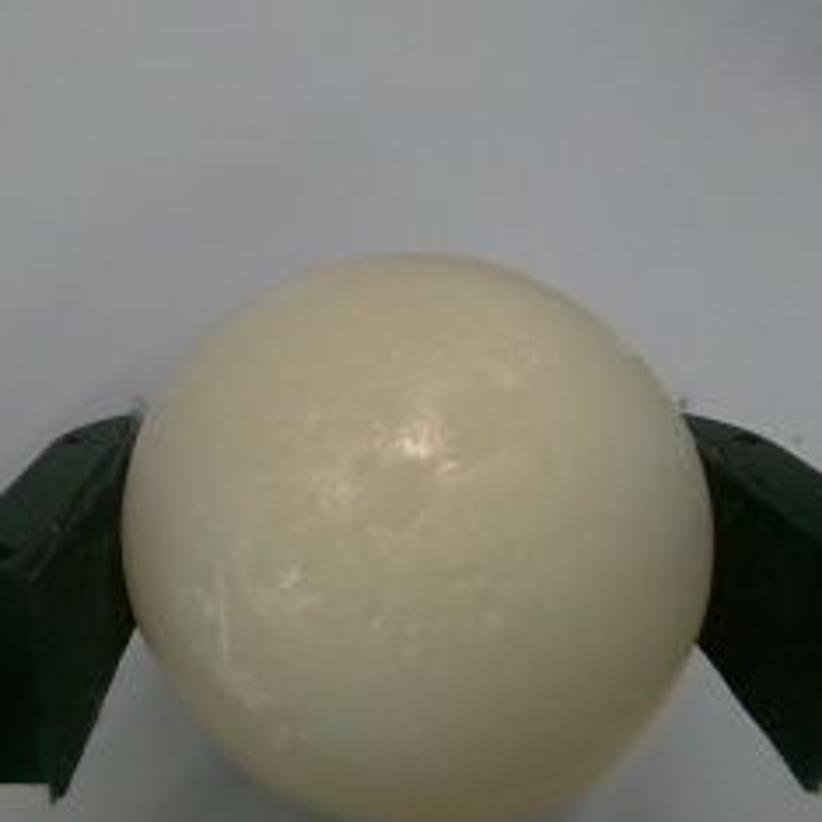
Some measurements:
[INFO] true width of the cream-coloured ball seen at <417, 529>: 6.0 centimetres
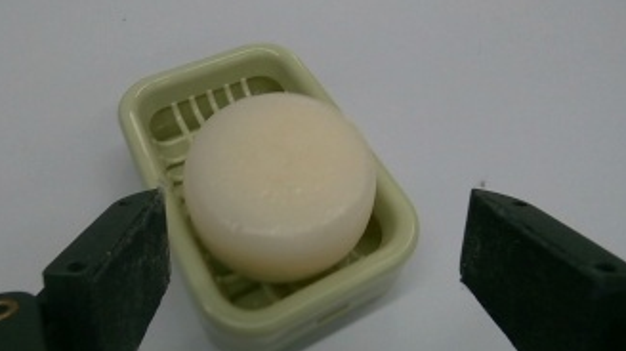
[INFO] true width of the cream ball seen at <281, 163>: 6.5 centimetres
